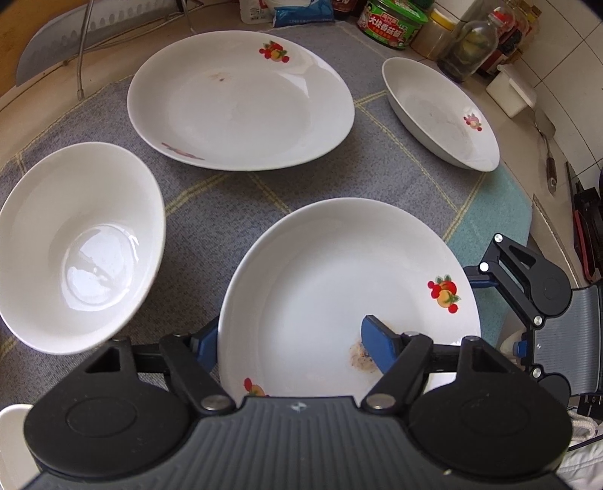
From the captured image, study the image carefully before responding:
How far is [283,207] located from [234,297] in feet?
0.295

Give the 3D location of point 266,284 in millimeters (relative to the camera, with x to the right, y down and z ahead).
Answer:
(-16, 17, 147)

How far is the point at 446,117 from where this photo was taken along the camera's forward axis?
30.0cm

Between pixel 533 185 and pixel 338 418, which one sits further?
pixel 533 185

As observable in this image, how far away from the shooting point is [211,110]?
0.208m

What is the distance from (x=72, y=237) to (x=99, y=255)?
2.7cm

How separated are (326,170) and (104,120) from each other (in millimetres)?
202

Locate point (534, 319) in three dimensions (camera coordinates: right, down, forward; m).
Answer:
(0.172, 0.048, 0.146)

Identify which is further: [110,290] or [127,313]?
[110,290]

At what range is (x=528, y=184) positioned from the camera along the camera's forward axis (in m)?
0.347

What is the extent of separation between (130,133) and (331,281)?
0.195 m

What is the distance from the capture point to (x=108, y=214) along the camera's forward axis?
0.149m

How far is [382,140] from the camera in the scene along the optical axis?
254 millimetres

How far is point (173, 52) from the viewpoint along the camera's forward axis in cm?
18.9

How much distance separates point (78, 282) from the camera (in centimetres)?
13.5

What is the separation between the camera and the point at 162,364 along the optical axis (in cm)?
8.5

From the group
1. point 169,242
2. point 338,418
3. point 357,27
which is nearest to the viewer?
point 338,418

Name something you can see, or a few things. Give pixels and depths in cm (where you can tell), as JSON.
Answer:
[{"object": "larger plate", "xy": [241, 102], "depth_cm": 21.9}, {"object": "oval dish", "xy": [441, 113], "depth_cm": 30.0}, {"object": "dried stain", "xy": [361, 359]}, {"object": "deep bowl", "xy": [79, 245], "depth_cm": 14.3}]
